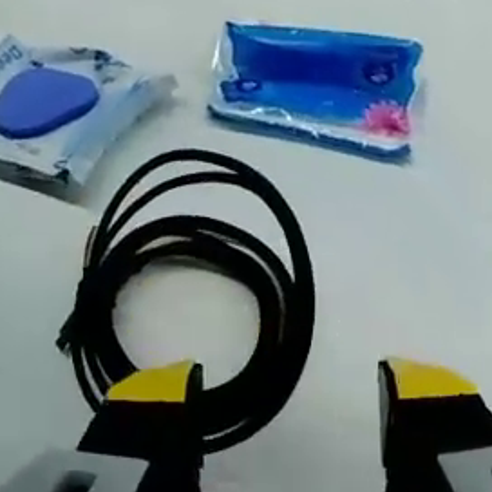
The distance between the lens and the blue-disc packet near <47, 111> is 23 cm.
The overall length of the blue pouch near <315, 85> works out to 13 cm.
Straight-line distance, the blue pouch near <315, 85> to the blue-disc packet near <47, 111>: 19 cm.
